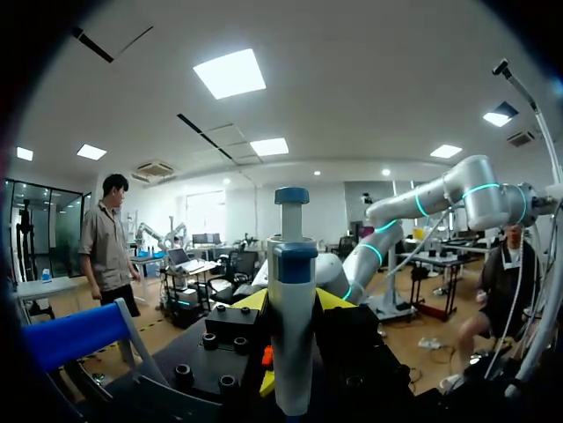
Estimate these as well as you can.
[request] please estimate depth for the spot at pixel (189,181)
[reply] Around 4.34 m.
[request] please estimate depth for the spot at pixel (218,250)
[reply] Around 5.14 m.
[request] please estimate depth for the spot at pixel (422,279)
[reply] Around 3.08 m.
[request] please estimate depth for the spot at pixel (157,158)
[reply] Around 2.80 m.
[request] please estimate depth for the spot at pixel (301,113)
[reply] Around 2.17 m.
